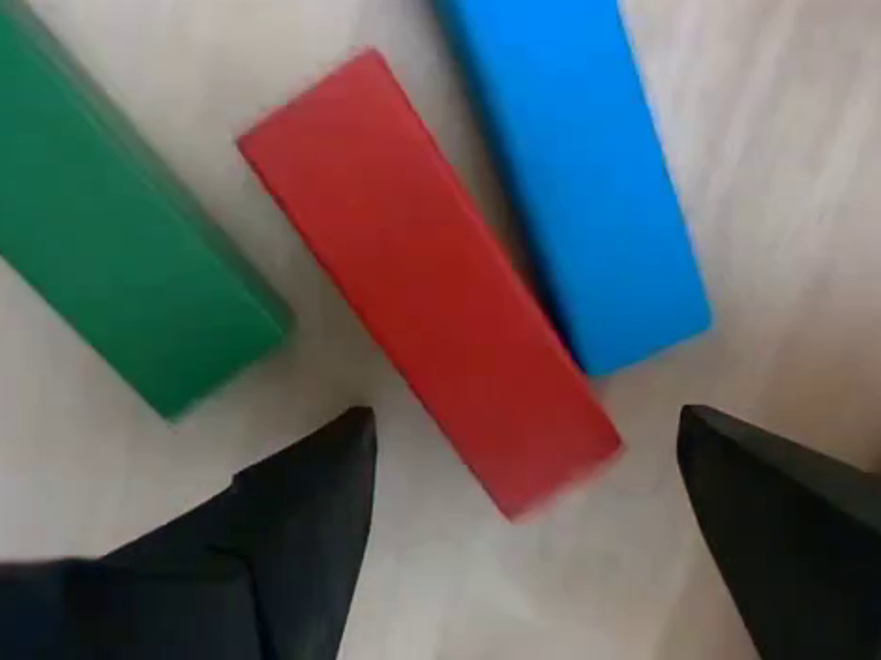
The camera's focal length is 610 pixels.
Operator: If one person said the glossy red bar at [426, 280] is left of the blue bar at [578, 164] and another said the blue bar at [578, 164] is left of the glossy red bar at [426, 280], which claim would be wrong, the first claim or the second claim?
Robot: the second claim
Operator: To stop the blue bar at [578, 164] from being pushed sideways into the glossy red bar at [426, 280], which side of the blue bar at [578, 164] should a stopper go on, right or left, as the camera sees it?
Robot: left
